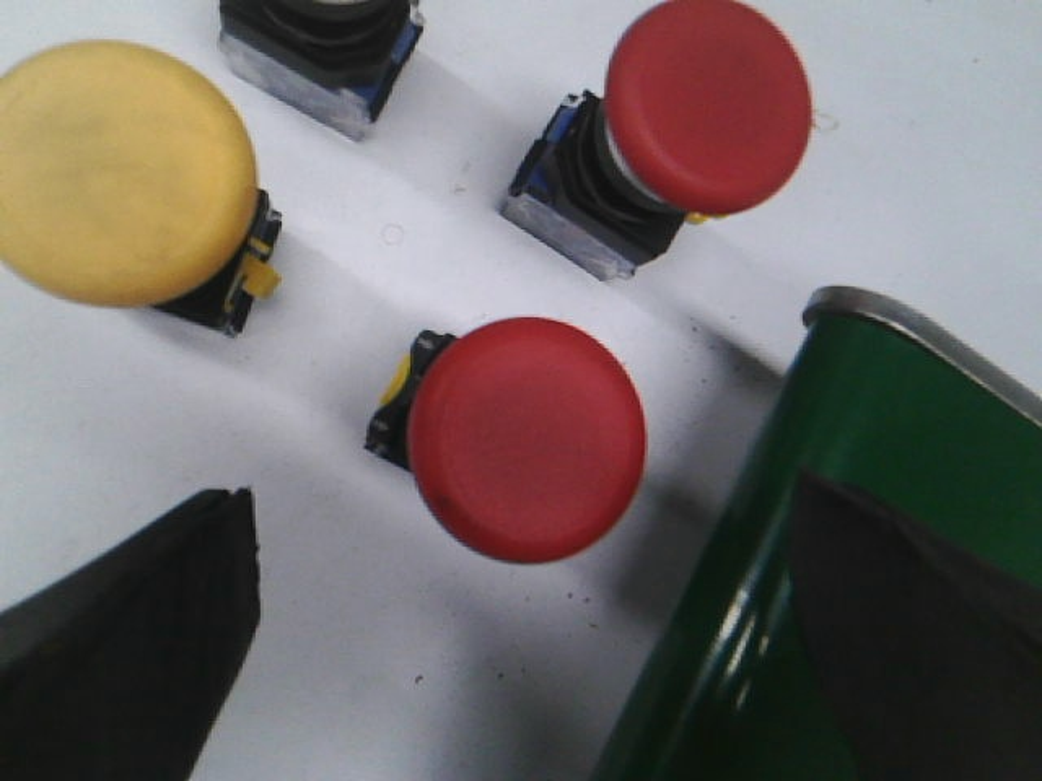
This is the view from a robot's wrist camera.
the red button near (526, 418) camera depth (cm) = 12.3
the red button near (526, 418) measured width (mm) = 38
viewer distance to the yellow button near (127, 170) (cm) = 11.2
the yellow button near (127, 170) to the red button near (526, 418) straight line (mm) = 67
